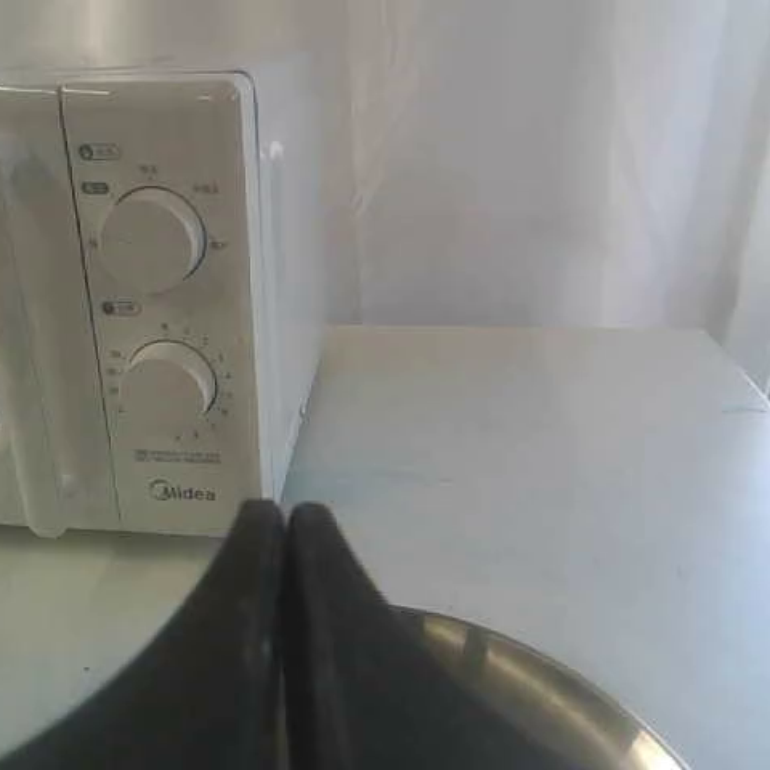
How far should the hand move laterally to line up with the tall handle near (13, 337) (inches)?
4.8 inches to the left

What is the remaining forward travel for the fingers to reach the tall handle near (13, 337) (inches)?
about 9.9 inches

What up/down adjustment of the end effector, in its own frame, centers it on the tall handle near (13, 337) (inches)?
2.1 inches down

